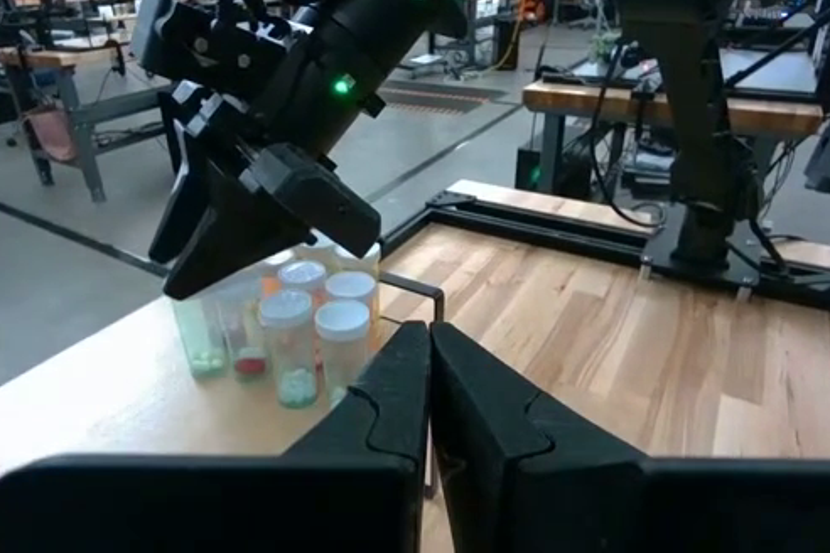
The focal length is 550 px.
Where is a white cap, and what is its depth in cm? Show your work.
Location: (343, 322)
Endpoints: (316, 321), (368, 321)
Size in pixels = 368 - 316 = 52 px
True size ~ 2.5 cm
Distance = focal length * true size / size in pixels = 550 * 2.5 / 52 = 26.4 cm
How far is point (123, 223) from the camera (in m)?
2.92
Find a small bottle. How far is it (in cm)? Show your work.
Location: (287, 307)
Endpoints: (265, 350), (312, 347)
Size in pixels = sqrt((312 - 265)**2 + (350 - 347)**2) = 47 px
True size ~ 2.5 cm
Distance = focal length * true size / size in pixels = 550 * 2.5 / 47 = 29.3 cm
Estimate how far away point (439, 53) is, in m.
5.70
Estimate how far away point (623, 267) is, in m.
0.70
